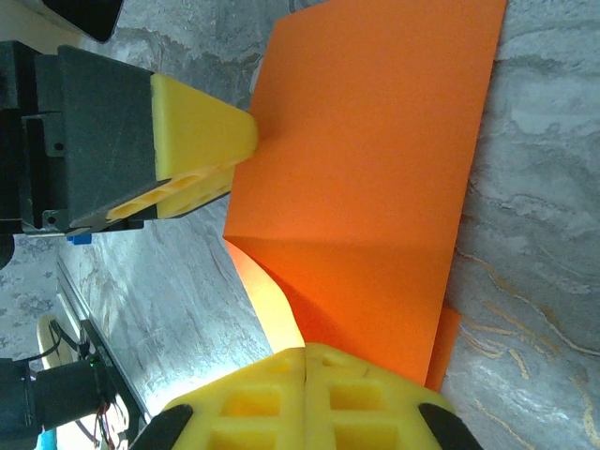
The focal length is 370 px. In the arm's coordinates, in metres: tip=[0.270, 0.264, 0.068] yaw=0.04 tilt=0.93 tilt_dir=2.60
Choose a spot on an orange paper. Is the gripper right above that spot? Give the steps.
Orange paper: at (369, 96)
Where the gripper would land: (404, 329)
Gap right in the picture ≈ -0.011 m
Gap up in the picture ≈ 0.082 m
Picture right, in the arm's axes = (cos(yaw), sin(yaw)) = (cos(0.04), sin(0.04)) = (0.999, 0.040)
Picture up, in the arm's axes = (-sin(yaw), cos(yaw)) = (-0.040, 0.999)
Move = gap right × picture right + gap up × picture up = -0.011 × (0.999, 0.040) + 0.082 × (-0.040, 0.999) = (-0.014, 0.081) m
New position = tip + move = (0.270, 0.264) + (-0.014, 0.081) = (0.256, 0.345) m
Distance to move = √((-0.014)² + 0.081²) = 0.082 m
Lined up (within 0.02 m)? 0.082 ≥ 0.02, so no
